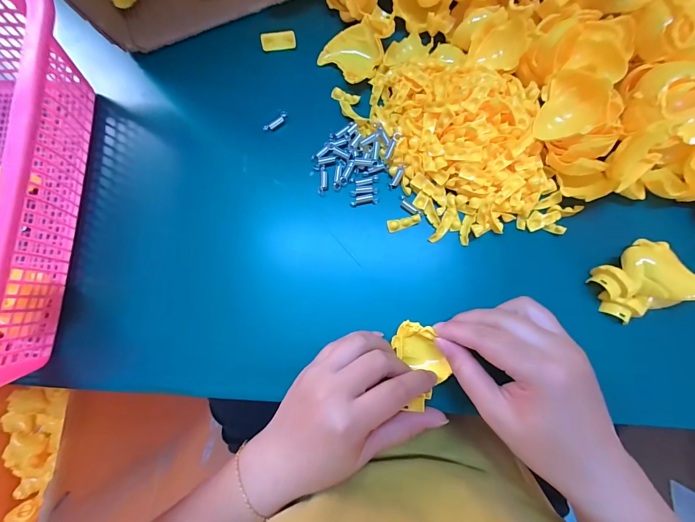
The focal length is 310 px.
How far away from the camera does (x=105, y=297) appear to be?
12.54 inches

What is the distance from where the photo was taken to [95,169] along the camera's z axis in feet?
1.030

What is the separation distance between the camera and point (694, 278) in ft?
0.783

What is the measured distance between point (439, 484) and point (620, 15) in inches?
16.50

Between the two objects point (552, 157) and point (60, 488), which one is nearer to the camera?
point (552, 157)

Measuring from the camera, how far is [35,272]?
0.815 ft

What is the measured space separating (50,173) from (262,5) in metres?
0.256

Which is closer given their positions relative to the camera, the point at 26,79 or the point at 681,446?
the point at 26,79

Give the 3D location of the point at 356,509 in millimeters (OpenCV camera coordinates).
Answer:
(6, 166, 208)

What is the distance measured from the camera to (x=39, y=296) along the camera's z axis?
25.5 centimetres

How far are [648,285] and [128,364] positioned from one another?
19.70 inches

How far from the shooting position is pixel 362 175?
29.4 cm

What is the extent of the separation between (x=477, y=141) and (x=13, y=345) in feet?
1.305

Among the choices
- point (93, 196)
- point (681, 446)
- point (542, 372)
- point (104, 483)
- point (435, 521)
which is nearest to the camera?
point (542, 372)

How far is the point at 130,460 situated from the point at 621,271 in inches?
24.50

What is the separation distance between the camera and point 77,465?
0.351m

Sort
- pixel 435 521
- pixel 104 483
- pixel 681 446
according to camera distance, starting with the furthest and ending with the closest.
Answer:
pixel 681 446
pixel 104 483
pixel 435 521

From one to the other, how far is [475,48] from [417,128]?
94 millimetres

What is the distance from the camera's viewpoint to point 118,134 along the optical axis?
33.4cm

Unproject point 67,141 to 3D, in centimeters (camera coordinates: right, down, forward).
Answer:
(-24.8, -10.6, 27.5)

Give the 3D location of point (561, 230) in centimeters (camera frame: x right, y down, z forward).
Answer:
(18.6, -2.6, 27.1)

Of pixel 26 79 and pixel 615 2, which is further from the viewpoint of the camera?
pixel 615 2

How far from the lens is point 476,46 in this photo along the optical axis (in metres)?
0.281
